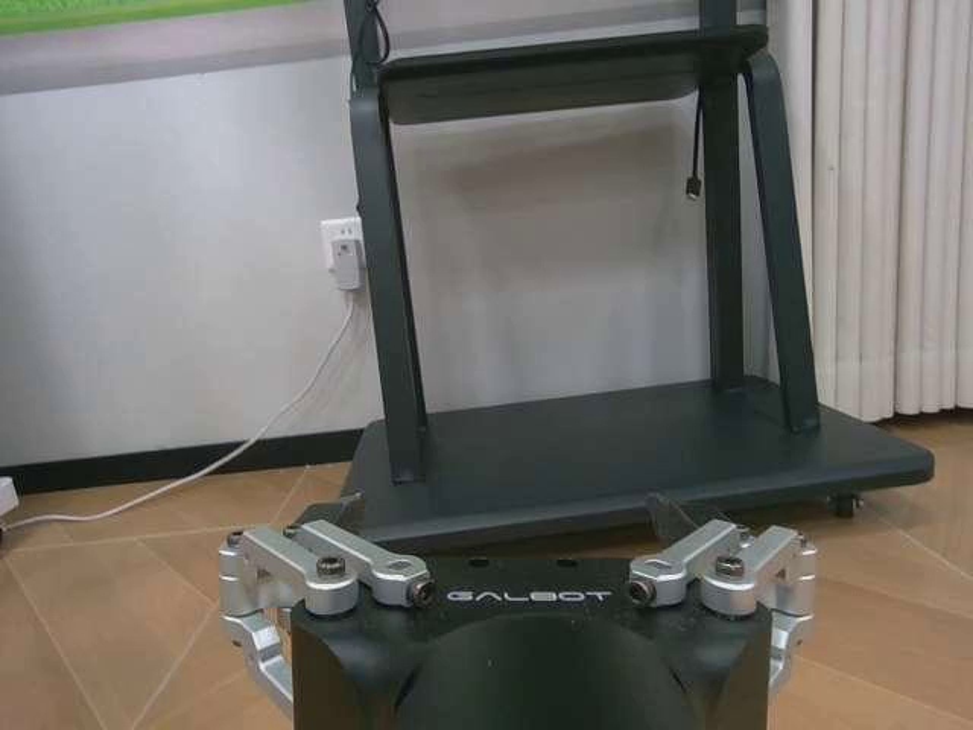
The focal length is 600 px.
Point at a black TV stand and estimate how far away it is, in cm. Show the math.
Pixel: (505, 472)
Opposite edges: (637, 36), (639, 519)
Span in the image = √((639 − 637)² + (519 − 36)²) = 483 px
Physical span ≈ 56.1 cm
Depth = focal length × physical span ÷ span in the image = 600 × 56.1 ÷ 483 = 69.7 cm
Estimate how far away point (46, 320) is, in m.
1.050
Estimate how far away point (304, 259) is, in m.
1.038
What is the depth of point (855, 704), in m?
0.464
